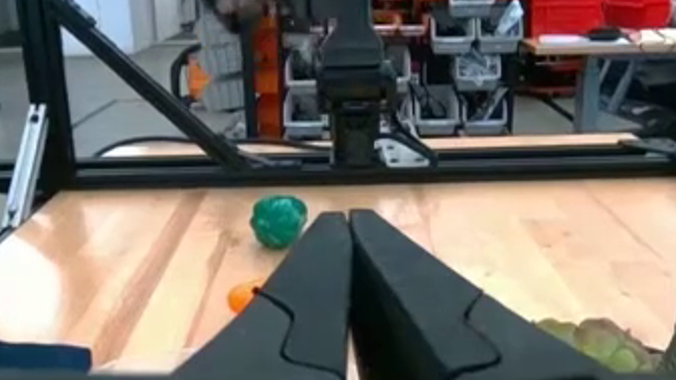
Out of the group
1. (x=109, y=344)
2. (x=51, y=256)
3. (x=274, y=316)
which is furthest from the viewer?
(x=51, y=256)

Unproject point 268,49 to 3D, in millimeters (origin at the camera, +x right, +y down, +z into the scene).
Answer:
(-251, -507, 2277)

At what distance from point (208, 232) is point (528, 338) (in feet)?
1.913

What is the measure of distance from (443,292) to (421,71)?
2114 mm

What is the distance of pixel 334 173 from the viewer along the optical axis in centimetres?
73.6

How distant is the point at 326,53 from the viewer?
0.700 m

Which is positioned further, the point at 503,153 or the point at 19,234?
the point at 503,153

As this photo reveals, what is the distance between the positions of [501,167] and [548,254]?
17.8 cm

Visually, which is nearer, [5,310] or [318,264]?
[318,264]

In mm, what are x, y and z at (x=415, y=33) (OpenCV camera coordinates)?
(244, -502, 2050)

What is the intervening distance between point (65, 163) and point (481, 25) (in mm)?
1595

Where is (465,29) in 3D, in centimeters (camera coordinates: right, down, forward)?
(40.1, -51.3, 205.1)

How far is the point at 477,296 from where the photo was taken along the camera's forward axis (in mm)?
75

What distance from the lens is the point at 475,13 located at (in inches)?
78.66

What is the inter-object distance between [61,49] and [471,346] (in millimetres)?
746

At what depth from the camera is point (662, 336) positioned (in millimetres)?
461

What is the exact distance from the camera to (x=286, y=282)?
0.252 feet

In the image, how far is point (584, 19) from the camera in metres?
2.145

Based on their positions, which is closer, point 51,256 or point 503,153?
point 51,256

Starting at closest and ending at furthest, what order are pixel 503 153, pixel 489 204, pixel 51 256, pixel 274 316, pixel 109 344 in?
pixel 274 316
pixel 109 344
pixel 51 256
pixel 489 204
pixel 503 153

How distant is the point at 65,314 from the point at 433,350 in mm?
489

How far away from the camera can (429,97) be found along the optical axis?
6.855 feet

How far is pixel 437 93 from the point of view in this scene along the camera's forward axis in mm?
2088
